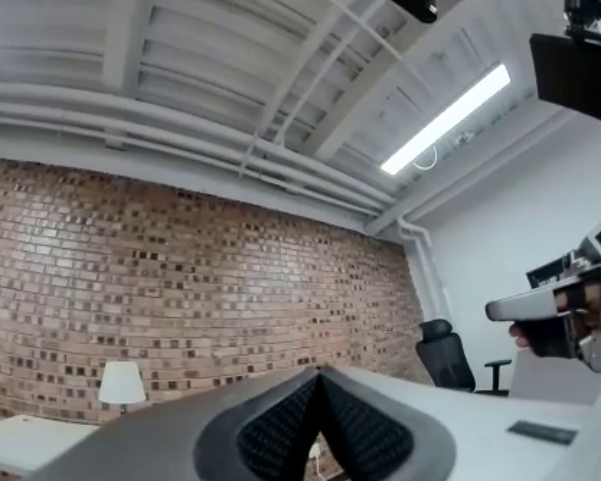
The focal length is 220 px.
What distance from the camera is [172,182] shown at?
1.532 m

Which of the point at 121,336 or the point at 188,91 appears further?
the point at 188,91

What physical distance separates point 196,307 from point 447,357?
191.3 centimetres

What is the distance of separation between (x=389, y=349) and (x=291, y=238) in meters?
1.489

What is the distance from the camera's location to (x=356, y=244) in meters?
2.421

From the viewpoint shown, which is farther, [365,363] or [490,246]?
[490,246]

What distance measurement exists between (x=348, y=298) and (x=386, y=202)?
1173mm

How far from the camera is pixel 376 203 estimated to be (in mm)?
2334

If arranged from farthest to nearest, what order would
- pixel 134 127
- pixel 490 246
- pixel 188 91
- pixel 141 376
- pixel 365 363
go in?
pixel 490 246 → pixel 365 363 → pixel 188 91 → pixel 134 127 → pixel 141 376

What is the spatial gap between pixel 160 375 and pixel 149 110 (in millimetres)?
1586

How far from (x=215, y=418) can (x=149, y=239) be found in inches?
60.98

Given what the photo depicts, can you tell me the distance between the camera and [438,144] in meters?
2.055

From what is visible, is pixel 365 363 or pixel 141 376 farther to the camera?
pixel 365 363

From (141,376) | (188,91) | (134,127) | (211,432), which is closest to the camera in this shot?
(211,432)

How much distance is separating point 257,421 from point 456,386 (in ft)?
6.593

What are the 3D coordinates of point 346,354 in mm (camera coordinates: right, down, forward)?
(387, 964, 1656)

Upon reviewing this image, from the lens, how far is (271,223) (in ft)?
6.198

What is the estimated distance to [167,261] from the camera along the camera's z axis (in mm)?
1282

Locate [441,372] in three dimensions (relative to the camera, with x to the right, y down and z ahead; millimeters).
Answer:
(1097, 1010, 1320)

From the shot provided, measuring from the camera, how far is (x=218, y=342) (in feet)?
3.993

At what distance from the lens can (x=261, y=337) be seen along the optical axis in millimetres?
1378

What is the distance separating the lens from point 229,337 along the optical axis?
1.269 m

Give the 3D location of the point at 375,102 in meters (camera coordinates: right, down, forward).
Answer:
(0.541, -1.027, 1.428)
